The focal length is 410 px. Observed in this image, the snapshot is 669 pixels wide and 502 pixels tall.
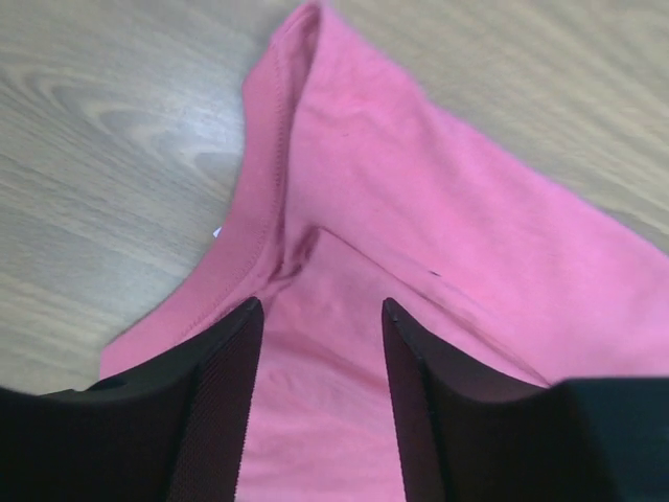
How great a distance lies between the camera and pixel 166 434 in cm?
6.7

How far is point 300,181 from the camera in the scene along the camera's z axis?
20.5 cm

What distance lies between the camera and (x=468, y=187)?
0.22 meters

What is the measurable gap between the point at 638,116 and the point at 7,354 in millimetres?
359

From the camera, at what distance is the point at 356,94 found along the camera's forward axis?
0.20m

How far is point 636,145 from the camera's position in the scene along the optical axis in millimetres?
234

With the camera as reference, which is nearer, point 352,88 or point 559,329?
point 352,88

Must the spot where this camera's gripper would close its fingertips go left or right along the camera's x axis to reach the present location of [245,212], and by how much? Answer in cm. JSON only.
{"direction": "left", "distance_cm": 4.0}

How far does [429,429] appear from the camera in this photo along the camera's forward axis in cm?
7.2

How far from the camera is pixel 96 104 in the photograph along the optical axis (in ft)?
0.60

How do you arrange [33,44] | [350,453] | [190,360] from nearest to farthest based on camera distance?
[190,360], [33,44], [350,453]

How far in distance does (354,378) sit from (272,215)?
0.337 ft

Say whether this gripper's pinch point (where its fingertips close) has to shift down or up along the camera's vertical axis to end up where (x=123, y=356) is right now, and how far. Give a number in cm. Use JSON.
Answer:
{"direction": "down", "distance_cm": 3.3}

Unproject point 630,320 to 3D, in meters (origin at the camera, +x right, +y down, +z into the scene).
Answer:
(0.184, 0.040, 0.254)

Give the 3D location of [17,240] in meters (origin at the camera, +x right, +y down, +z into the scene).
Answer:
(-0.150, -0.007, 0.190)

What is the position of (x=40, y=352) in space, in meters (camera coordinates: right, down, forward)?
(-0.148, 0.048, 0.201)

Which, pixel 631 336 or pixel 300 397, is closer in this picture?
pixel 300 397

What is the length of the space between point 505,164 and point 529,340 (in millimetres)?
107

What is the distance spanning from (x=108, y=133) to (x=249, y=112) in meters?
0.07

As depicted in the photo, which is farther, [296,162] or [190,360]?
[296,162]

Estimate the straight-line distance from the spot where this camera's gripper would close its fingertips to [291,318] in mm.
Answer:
74

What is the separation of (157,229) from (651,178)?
0.28 metres

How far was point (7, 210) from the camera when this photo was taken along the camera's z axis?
0.19m

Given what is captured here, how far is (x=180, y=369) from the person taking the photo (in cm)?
8.3

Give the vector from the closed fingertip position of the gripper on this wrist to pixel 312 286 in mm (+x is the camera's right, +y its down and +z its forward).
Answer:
(-7, -3, 69)

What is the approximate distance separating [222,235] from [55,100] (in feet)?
0.31

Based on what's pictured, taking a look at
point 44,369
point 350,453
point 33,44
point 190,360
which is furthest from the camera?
point 350,453
